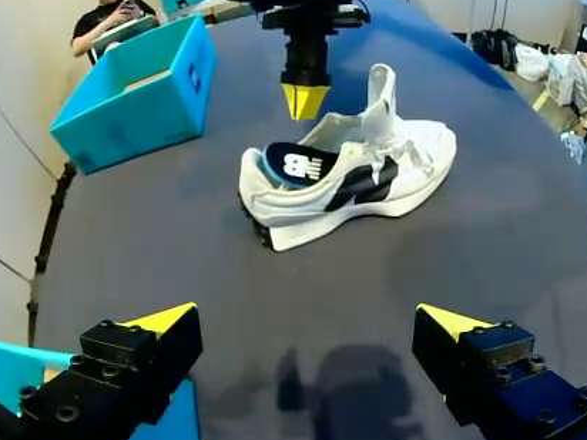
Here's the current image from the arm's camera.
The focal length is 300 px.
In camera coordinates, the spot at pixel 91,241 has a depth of 43.5 centimeters.
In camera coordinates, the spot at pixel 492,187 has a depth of 35.5 centimeters.
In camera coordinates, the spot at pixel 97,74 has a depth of 59.1 centimeters.
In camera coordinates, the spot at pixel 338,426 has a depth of 24.7 centimeters.
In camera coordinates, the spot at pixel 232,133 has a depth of 51.0 centimeters.
